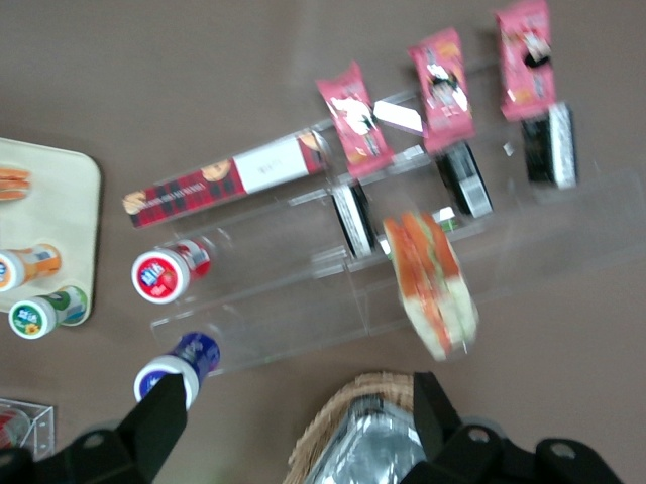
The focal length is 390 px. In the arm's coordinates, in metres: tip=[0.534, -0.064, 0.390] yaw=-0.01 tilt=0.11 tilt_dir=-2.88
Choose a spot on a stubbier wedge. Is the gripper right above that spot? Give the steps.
Stubbier wedge: pixel (432, 280)
Going straight down, the gripper lands at: (351, 235)
Offset right in the picture ≈ 0.074 m
Offset up in the picture ≈ -0.001 m
Picture right, in the arm's axes = (cos(yaw), sin(yaw)) = (cos(-0.01), sin(-0.01)) = (1.000, -0.010)
Picture up, in the arm's axes = (-sin(yaw), cos(yaw)) = (0.010, 1.000)
Move = offset right × picture right + offset up × picture up = 0.074 × (1.000, -0.010) + (-0.001) × (0.010, 1.000) = (0.074, -0.002) m
Target = tip + move = (0.534, -0.064) + (0.074, -0.002) = (0.608, -0.066) m
Distance to move = √(0.074² + (-0.002)²) = 0.074 m
Lined up (within 0.02 m)? 0.074 ≥ 0.02, so no
